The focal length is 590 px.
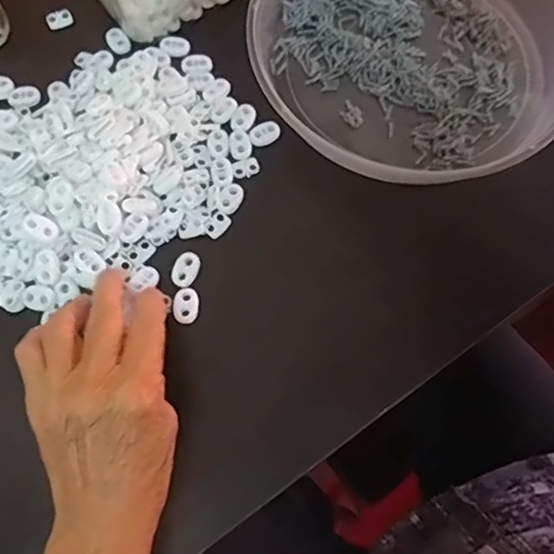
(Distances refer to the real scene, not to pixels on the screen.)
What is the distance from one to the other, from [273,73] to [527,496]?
0.35m

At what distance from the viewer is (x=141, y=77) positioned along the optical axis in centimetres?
41.9

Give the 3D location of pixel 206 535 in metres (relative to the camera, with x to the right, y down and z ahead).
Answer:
(-0.040, 0.147, 0.333)

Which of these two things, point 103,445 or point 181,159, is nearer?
point 103,445

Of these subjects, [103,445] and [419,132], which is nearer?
[103,445]

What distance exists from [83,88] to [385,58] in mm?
225

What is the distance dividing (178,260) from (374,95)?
0.19 m

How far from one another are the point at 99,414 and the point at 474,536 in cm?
26.0

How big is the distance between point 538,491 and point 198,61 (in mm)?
397

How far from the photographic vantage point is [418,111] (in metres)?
0.43

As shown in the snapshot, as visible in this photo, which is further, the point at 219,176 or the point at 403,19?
the point at 403,19

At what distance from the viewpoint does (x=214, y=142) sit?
0.41m

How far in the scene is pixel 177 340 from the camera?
364 millimetres

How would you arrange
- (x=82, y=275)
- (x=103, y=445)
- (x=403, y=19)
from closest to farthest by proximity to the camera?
(x=103, y=445), (x=82, y=275), (x=403, y=19)

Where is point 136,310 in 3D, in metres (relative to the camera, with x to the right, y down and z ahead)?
(-0.081, 0.019, 0.337)

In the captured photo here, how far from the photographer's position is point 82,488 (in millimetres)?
284

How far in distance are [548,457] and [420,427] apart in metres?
0.11

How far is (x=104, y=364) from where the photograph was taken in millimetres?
297

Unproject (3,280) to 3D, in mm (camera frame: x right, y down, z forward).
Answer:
(-172, 2, 368)

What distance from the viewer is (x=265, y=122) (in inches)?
16.42

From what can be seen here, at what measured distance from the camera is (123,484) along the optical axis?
28.3 centimetres

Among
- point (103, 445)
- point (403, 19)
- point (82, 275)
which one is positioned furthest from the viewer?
point (403, 19)

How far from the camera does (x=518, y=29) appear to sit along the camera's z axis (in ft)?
1.49
